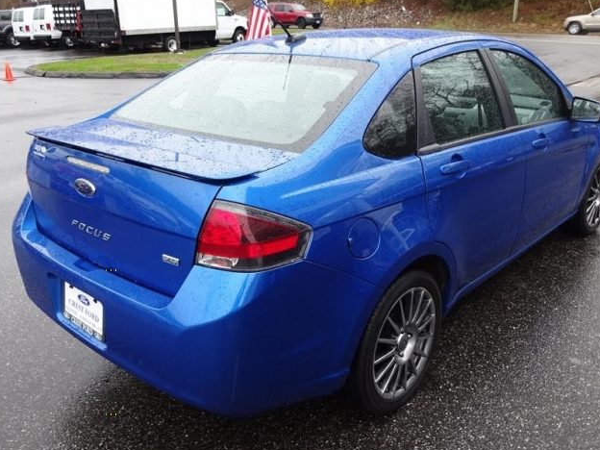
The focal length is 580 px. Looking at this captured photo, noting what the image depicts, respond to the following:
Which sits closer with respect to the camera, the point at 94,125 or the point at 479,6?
the point at 94,125

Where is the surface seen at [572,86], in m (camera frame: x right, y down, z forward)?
(6.61, -3.37, 14.06)

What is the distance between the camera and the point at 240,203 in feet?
6.74

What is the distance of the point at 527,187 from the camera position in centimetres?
354

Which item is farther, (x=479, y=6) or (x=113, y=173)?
(x=479, y=6)

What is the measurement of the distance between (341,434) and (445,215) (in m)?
1.12

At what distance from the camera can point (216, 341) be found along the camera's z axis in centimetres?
203

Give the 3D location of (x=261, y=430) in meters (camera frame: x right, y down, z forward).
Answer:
(-0.18, 0.94, 2.65)

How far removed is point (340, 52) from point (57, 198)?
1568 mm

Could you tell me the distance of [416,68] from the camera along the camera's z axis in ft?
9.45

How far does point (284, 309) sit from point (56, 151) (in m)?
1.34

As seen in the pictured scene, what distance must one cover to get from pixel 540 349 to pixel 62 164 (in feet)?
8.87

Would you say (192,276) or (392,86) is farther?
(392,86)

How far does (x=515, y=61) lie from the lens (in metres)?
3.75

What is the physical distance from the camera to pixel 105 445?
2.54 m

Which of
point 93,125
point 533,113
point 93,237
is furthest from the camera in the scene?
point 533,113

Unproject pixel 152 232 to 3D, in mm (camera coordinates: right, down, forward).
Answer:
(-566, 28, 2221)

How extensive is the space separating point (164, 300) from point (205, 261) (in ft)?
0.81

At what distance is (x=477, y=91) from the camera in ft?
10.8

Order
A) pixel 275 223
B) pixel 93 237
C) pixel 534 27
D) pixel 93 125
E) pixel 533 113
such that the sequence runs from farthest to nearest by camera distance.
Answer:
1. pixel 534 27
2. pixel 533 113
3. pixel 93 125
4. pixel 93 237
5. pixel 275 223

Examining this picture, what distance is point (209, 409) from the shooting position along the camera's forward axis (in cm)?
217

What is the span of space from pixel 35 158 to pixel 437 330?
2.16m

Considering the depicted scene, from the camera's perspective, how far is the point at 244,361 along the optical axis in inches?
81.6
